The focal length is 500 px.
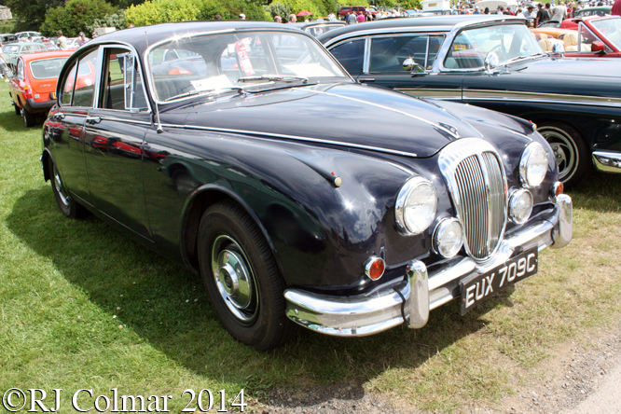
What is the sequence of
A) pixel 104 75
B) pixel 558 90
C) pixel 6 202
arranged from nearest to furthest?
pixel 104 75 < pixel 558 90 < pixel 6 202

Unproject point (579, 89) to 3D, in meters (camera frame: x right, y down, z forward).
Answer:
(2.52, -1.11, 4.66)

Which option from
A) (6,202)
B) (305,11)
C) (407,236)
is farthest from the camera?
(305,11)

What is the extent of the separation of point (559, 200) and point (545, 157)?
27 centimetres

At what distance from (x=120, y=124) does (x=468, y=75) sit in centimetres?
358

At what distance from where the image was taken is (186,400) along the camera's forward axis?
247 centimetres

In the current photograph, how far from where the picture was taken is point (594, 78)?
4684 millimetres

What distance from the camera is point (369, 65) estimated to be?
19.3 ft

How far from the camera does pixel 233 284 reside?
8.80ft

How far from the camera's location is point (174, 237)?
119 inches

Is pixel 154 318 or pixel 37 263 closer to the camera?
pixel 154 318

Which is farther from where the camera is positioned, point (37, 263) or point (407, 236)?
point (37, 263)

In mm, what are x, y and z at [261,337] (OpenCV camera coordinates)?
(-257, 684, 2611)

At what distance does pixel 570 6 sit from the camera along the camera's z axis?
23.2 meters

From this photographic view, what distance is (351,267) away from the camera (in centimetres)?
214

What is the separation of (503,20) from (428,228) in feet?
13.9

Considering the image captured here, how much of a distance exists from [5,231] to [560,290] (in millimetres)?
4865

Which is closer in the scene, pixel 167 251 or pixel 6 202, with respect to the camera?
pixel 167 251

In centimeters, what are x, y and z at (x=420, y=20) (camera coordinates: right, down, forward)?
(127, -213, 569)

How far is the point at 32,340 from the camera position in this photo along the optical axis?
3020 mm

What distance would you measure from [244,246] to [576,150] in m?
3.74

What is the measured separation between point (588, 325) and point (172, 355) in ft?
7.82

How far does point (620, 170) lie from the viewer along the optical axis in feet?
14.5
